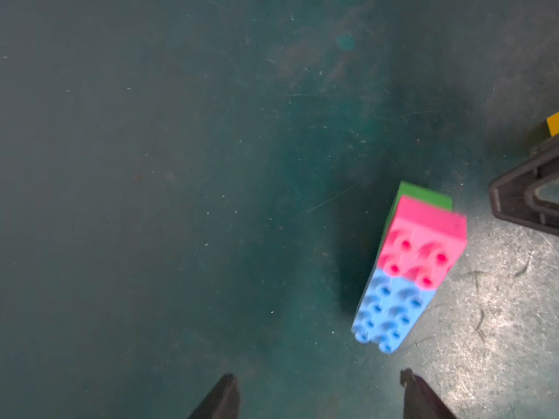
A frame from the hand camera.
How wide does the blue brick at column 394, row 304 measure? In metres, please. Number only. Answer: 0.031
